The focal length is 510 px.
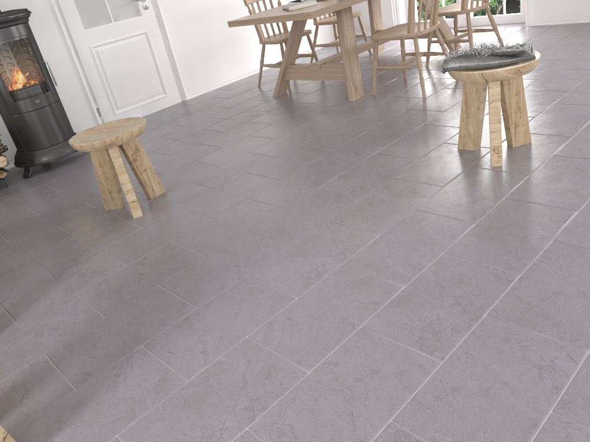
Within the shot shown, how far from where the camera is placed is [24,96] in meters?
3.90

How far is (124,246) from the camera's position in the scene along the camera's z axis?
2603 millimetres

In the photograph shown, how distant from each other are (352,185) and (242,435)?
62.3 inches

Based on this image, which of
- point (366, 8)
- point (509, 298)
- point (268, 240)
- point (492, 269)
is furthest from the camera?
point (366, 8)

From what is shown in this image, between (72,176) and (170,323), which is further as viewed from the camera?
(72,176)

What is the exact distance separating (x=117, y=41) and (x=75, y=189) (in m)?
1.99

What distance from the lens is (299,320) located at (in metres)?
1.79

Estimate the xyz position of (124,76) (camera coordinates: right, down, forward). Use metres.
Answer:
(-1.67, -1.42, 4.99)

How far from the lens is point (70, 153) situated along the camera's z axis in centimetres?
414

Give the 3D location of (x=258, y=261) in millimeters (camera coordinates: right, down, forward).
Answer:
(-155, 175, 2197)

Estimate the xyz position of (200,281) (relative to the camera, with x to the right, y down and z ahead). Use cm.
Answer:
(-40, 26, 215)

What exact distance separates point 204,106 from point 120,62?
2.91 feet

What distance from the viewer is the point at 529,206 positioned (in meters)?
2.15

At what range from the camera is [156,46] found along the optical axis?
5.16m

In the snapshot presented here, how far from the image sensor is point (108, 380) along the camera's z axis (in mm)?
1709

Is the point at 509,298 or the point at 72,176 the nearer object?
the point at 509,298

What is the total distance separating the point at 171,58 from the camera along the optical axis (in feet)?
17.4

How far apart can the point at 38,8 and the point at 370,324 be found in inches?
166

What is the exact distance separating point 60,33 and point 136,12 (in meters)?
0.79

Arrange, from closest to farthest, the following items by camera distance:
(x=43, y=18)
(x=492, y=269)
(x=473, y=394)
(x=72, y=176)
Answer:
(x=473, y=394)
(x=492, y=269)
(x=72, y=176)
(x=43, y=18)

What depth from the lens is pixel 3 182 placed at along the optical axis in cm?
411

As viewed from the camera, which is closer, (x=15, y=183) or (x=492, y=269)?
(x=492, y=269)

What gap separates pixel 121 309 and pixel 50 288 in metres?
0.50
